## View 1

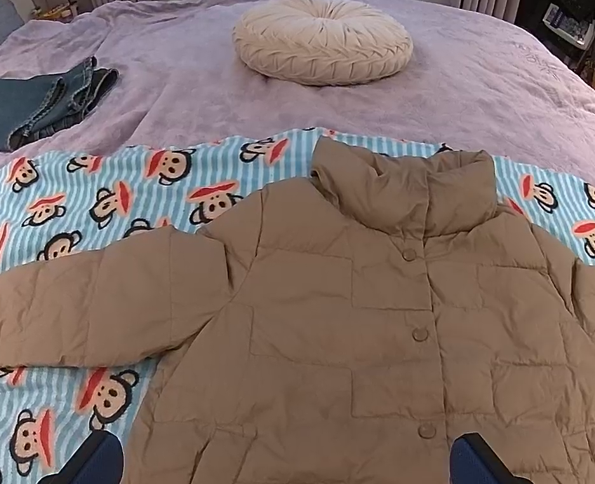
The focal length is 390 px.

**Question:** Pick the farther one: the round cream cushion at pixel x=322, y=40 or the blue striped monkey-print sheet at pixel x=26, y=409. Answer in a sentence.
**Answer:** Between the blue striped monkey-print sheet at pixel x=26, y=409 and the round cream cushion at pixel x=322, y=40, the one that lies farther from the camera is the round cream cushion.

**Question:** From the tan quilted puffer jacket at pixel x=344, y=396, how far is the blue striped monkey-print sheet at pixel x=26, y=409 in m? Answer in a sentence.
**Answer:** A straight line from the tan quilted puffer jacket at pixel x=344, y=396 to the blue striped monkey-print sheet at pixel x=26, y=409 would be 0.357 m long.

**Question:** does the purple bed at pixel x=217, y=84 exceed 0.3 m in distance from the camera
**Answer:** Yes

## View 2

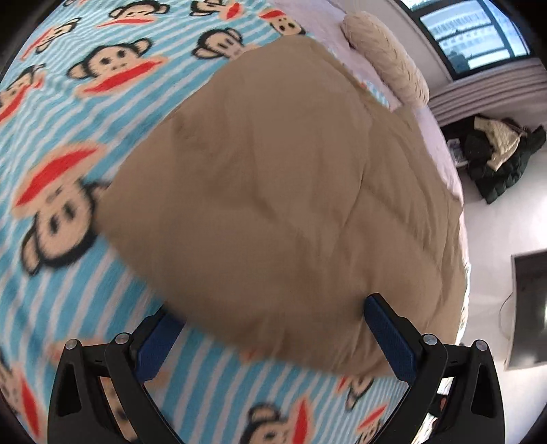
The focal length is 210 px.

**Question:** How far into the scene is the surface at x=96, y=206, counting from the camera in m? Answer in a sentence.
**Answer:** The surface at x=96, y=206 lies at roughly 0.083 m from the camera.

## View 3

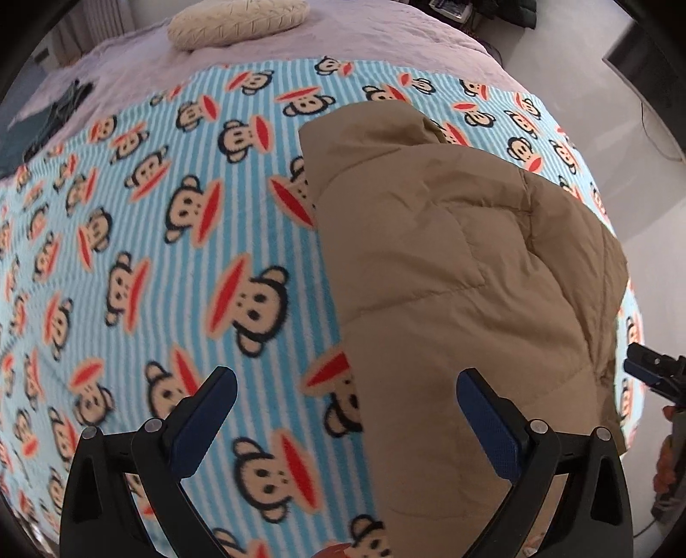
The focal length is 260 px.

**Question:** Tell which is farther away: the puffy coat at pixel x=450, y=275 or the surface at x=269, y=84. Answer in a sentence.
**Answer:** Seen from the camera, of the puffy coat at pixel x=450, y=275 and the surface at x=269, y=84 the further one is the surface at x=269, y=84.

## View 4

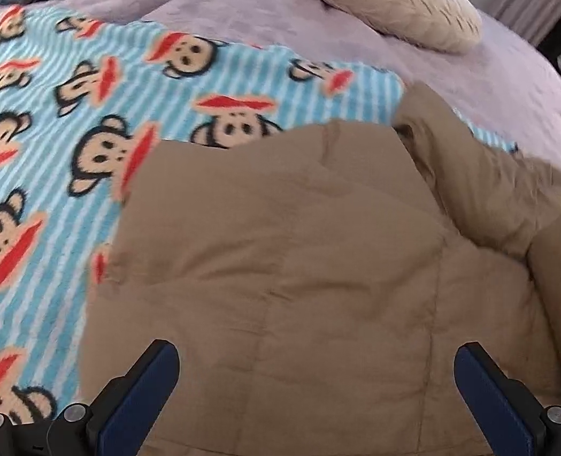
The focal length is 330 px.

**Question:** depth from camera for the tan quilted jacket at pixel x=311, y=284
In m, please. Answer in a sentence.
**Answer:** Seen from the camera, the tan quilted jacket at pixel x=311, y=284 lies at a depth of 0.168 m.

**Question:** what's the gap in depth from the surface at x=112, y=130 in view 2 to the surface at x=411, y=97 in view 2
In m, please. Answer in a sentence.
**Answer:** Behind the surface at x=112, y=130 in view 2, at a greater camera distance, sits the surface at x=411, y=97 in view 2, by 0.306 m.

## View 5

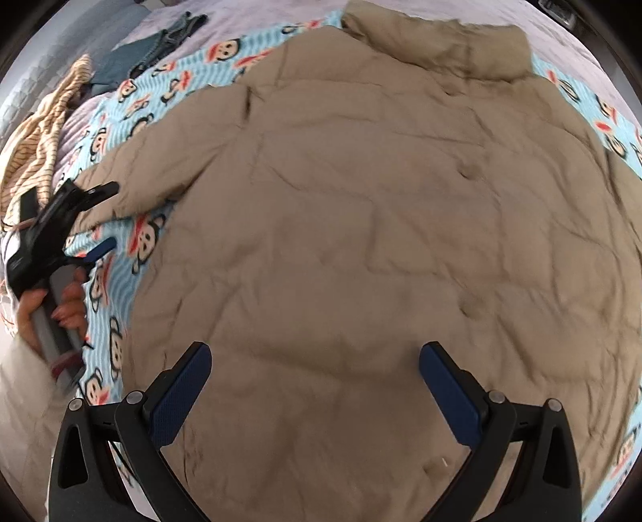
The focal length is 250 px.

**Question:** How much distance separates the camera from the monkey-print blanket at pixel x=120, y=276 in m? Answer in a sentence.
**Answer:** The distance from the camera to the monkey-print blanket at pixel x=120, y=276 comes out to 0.241 m.

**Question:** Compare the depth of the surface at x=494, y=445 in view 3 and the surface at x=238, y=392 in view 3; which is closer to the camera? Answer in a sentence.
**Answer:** For the surface at x=494, y=445 in view 3 versus the surface at x=238, y=392 in view 3, closer to the camera is the surface at x=494, y=445 in view 3.

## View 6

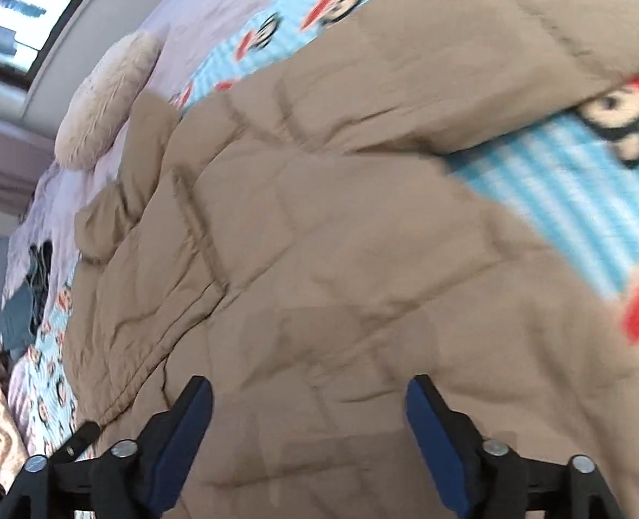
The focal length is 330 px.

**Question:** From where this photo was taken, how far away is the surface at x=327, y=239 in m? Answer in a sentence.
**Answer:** The depth of the surface at x=327, y=239 is 0.173 m.

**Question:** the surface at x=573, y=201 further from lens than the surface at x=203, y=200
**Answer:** No

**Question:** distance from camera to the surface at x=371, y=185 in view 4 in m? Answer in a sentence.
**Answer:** The surface at x=371, y=185 in view 4 sits 0.208 m from the camera.

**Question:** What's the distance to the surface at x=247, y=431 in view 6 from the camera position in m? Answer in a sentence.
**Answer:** The surface at x=247, y=431 in view 6 has a depth from the camera of 0.168 m.

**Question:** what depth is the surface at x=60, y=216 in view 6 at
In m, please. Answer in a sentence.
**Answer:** The estimated depth of the surface at x=60, y=216 in view 6 from the camera is 0.755 m.

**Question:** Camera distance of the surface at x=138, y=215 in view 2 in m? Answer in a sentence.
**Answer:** The camera depth at the surface at x=138, y=215 in view 2 is 0.084 m.

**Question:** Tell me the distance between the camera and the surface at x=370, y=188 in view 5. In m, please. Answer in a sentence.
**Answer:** The distance from the camera to the surface at x=370, y=188 in view 5 comes out to 0.159 m.

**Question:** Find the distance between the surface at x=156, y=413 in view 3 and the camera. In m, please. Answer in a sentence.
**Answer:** The depth of the surface at x=156, y=413 in view 3 is 0.176 m.

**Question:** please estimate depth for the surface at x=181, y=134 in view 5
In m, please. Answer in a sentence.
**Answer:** The surface at x=181, y=134 in view 5 has a depth from the camera of 0.214 m.

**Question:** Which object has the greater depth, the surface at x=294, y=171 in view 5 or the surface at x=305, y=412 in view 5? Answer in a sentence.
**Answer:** Of the surface at x=294, y=171 in view 5 and the surface at x=305, y=412 in view 5, the more remote from the camera is the surface at x=294, y=171 in view 5.

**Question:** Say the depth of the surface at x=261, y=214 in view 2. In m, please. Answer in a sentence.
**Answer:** The surface at x=261, y=214 in view 2 is at a depth of 0.107 m.

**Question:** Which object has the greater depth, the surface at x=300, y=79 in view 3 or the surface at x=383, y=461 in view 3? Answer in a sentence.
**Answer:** Comparing how far the surface at x=300, y=79 in view 3 and the surface at x=383, y=461 in view 3 are from the camera, the farther is the surface at x=300, y=79 in view 3.

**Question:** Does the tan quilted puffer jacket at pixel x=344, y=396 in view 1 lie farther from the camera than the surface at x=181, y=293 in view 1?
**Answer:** No

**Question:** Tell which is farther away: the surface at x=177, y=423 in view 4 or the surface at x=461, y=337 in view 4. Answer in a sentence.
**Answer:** In terms of distance to the camera, between the surface at x=177, y=423 in view 4 and the surface at x=461, y=337 in view 4 the larger belongs to the surface at x=461, y=337 in view 4.

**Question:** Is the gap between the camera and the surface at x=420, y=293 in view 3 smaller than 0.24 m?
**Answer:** Yes

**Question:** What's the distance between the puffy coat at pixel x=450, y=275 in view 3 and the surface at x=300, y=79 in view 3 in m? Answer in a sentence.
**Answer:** Measured point to point, the puffy coat at pixel x=450, y=275 in view 3 and the surface at x=300, y=79 in view 3 are 0.391 m apart.

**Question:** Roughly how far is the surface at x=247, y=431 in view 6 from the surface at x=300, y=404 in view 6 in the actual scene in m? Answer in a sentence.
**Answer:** The surface at x=300, y=404 in view 6 lies at a distance from the surface at x=247, y=431 in view 6 of about 0.041 m.

